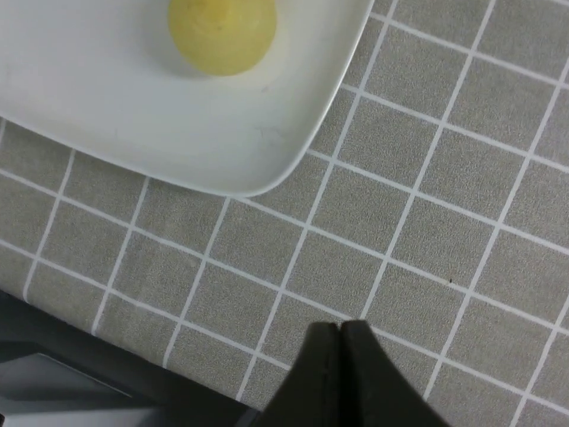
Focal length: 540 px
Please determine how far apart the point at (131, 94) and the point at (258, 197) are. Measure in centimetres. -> 9.2 cm
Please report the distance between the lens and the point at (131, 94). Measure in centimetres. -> 31.1 cm
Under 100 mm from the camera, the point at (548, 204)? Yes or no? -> no
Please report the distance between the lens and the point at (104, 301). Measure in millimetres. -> 330 mm
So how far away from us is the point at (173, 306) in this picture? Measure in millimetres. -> 322 mm
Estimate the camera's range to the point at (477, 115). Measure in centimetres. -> 28.5 cm
